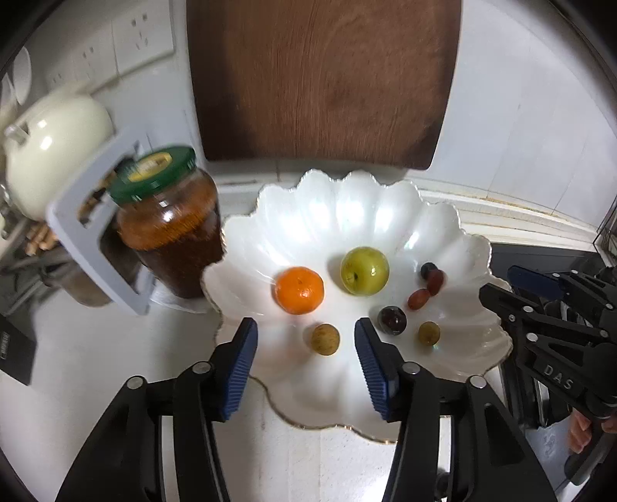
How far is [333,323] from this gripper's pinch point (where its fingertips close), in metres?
0.098

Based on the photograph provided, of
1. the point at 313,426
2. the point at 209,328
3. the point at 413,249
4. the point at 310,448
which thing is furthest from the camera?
the point at 413,249

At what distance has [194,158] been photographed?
16.8cm

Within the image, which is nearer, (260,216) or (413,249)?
(260,216)

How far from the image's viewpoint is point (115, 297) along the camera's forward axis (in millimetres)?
173

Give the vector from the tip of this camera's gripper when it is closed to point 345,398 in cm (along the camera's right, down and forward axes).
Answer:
(3.2, 7.3, 3.3)

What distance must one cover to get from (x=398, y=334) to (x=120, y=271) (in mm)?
280

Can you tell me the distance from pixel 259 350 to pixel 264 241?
115mm

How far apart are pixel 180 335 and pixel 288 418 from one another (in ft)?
0.525

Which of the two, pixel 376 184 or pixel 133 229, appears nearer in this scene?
pixel 133 229

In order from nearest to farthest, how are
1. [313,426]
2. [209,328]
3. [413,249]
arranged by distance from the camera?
1. [313,426]
2. [209,328]
3. [413,249]

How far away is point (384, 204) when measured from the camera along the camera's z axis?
0.287 metres

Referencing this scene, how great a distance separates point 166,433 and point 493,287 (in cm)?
30.1

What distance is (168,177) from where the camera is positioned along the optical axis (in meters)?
0.147

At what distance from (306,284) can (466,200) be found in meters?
0.291

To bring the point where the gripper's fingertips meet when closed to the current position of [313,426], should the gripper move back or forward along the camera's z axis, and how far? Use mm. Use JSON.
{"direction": "back", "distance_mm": 18}

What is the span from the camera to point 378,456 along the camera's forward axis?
0.145m

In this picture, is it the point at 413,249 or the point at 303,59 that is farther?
the point at 413,249

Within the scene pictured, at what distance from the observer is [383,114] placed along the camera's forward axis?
0.201 meters

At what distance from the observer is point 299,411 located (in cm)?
12.4

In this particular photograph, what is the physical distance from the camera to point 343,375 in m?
0.186

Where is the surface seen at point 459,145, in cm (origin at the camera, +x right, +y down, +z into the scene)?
(21.1, -15.9, 24.4)

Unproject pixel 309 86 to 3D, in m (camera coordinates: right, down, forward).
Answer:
(0.003, -0.168, 0.183)

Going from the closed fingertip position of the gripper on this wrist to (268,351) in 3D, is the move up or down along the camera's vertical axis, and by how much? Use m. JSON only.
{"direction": "down", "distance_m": 0.038}

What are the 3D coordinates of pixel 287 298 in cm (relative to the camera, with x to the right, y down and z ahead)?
(-1.6, 3.3, 20.7)

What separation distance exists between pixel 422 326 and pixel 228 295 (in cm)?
17.8

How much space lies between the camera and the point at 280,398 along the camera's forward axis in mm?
131
